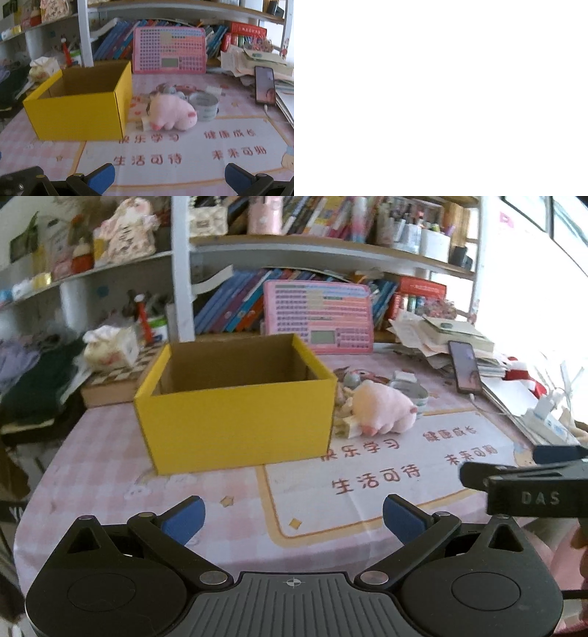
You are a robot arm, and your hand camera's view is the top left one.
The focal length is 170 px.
In real life, the pink plush pig at [171, 114] is about 104 mm long.
Side to side, the width of the pink plush pig at [171, 114] is about 73 mm.
A string stretched from the pink plush pig at [171, 114] to the yellow box at [81, 111] would measure 192 mm.
The distance from the camera to the yellow box at [81, 111] comes out to 318 mm.
